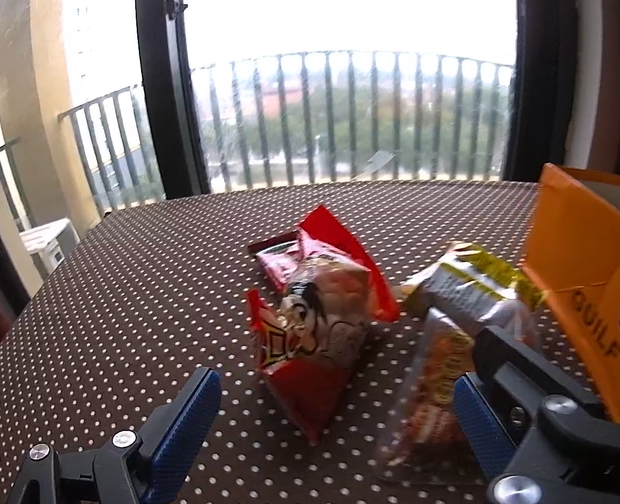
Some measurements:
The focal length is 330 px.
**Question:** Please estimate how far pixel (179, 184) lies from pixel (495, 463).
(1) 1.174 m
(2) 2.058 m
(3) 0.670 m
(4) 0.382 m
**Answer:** 3

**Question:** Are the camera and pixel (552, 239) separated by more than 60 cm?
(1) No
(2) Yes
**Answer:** 1

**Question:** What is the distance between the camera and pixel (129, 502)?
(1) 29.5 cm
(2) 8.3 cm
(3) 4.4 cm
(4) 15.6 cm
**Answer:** 3

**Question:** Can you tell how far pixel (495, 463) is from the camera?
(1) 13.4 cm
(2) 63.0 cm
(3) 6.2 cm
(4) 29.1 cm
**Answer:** 3

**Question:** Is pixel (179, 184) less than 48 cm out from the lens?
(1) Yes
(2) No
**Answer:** 2

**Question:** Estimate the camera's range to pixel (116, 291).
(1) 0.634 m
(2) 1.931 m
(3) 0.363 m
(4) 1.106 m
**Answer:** 3

